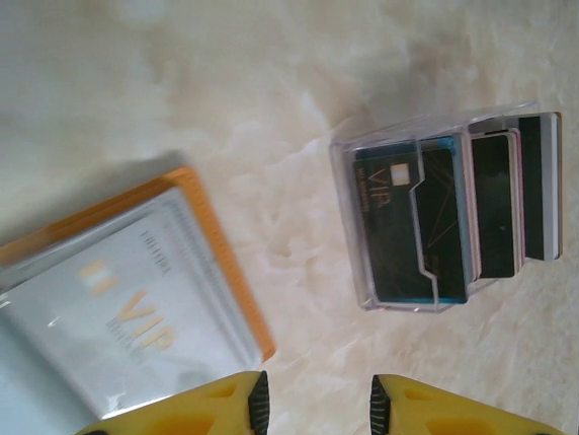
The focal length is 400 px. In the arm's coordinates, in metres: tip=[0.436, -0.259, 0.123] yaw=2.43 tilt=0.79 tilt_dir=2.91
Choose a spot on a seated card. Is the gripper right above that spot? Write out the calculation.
Seated card: at (111, 323)
Going straight down, the gripper lands at: (175, 312)
Error right in the picture ≈ -0.023 m
Error up in the picture ≈ 0.000 m
Picture right, in the arm's axes = (cos(yaw), sin(yaw)) = (cos(2.43), sin(2.43)) = (-0.757, 0.653)
Picture up, in the arm's axes = (-sin(yaw), cos(yaw)) = (-0.653, -0.757)
Move = error right × picture right + error up × picture up = -0.023 × (-0.757, 0.653) + 0.000 × (-0.653, -0.757) = (0.017, -0.015) m
Goal = tip + move = (0.436, -0.259) + (0.017, -0.015) = (0.453, -0.274) m
Distance to move = √(0.017² + (-0.015)²) = 0.023 m
Lined up (within 0.02 m)? 0.023 ≥ 0.02, so no
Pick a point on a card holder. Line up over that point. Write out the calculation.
Card holder: at (218, 269)
Going straight down, the gripper lands at: (175, 312)
Error right in the picture ≈ 0.022 m
Error up in the picture ≈ 0.015 m
Picture right, in the arm's axes = (cos(yaw), sin(yaw)) = (cos(2.43), sin(2.43)) = (-0.757, 0.653)
Picture up, in the arm's axes = (-sin(yaw), cos(yaw)) = (-0.653, -0.757)
Move = error right × picture right + error up × picture up = 0.022 × (-0.757, 0.653) + 0.015 × (-0.653, -0.757) = (-0.026, 0.003) m
Goal = tip + move = (0.436, -0.259) + (-0.026, 0.003) = (0.410, -0.256) m
Distance to move = √((-0.026)² + 0.003²) = 0.026 m
Lined up already (within 0.02 m)? 0.026 ≥ 0.02, so no
